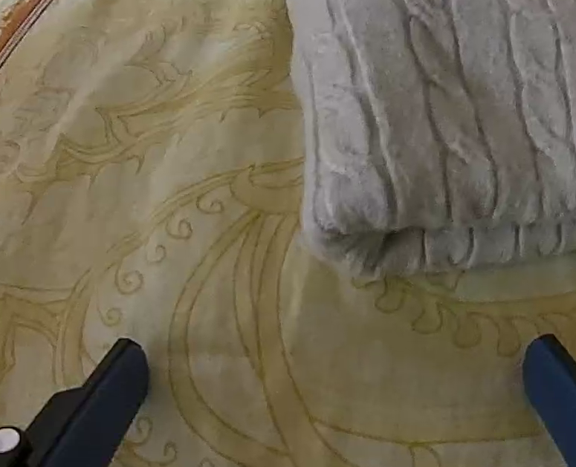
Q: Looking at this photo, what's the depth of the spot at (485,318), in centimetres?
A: I'd estimate 12 centimetres.
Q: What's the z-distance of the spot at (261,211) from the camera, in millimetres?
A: About 141 millimetres from the camera.
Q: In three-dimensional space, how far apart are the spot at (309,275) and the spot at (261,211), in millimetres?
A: I get 26 millimetres.
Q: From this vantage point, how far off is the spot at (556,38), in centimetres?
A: Estimated at 10 centimetres.
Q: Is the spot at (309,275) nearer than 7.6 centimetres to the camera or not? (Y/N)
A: N
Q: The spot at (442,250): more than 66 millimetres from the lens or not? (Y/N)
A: Y
